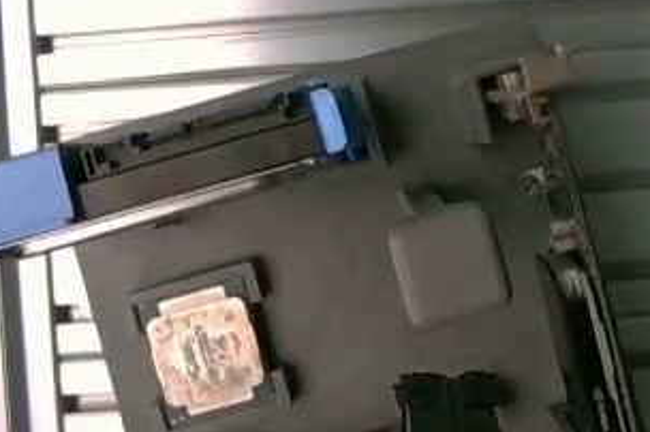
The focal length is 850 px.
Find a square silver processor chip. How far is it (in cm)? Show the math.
Location: (204, 338)
Edges: (190, 295), (220, 407)
Size in the image = √((220 - 190)² + (407 - 295)²) = 116 px
Physical size ≈ 4.8 cm
Depth = focal length · physical size / size in the image = 850 · 4.8 / 116 = 35.2 cm
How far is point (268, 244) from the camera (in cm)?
36.4
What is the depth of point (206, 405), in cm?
35.1
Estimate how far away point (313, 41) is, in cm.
37.2
